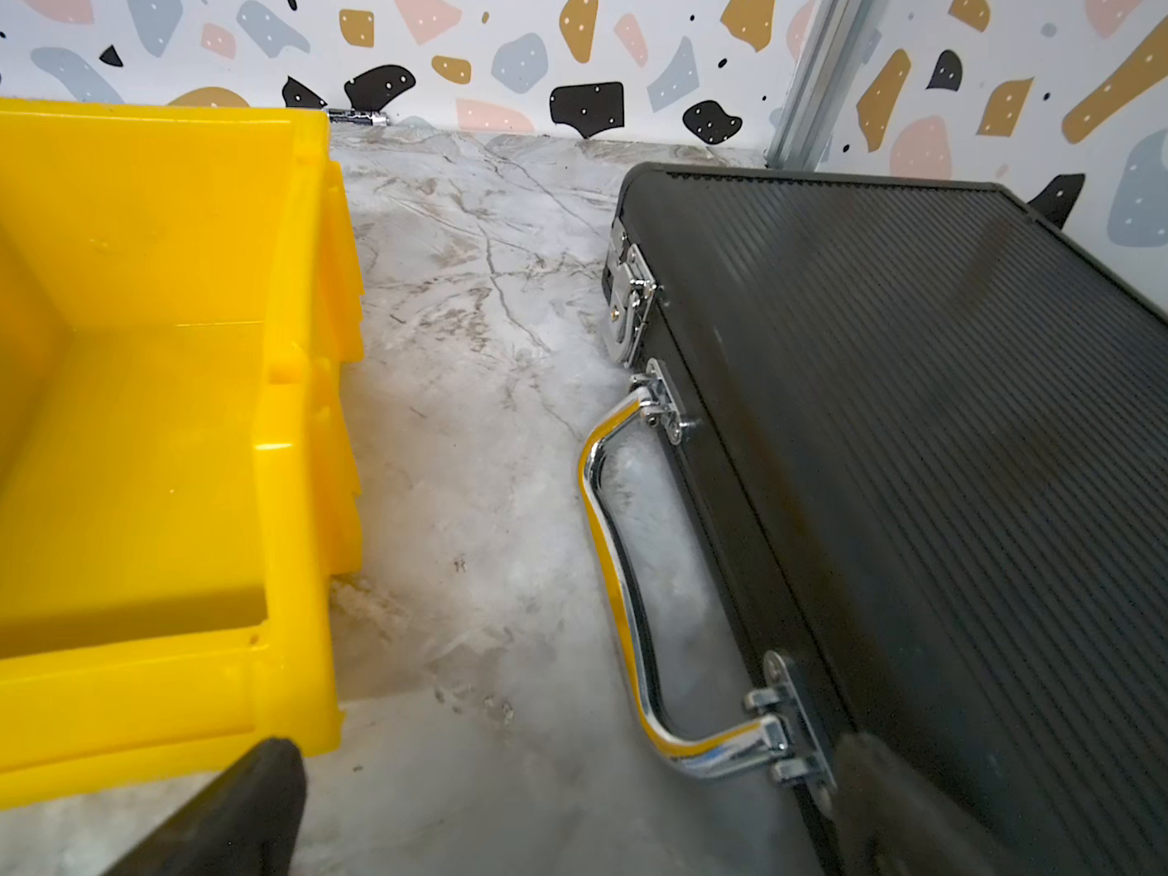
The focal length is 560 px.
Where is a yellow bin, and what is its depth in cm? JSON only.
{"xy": [77, 282], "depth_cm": 20.1}
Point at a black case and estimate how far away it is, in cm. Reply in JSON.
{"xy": [1048, 548], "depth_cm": 13.4}
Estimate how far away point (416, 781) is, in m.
0.14
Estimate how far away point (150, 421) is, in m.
0.20
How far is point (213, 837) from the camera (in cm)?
7.4
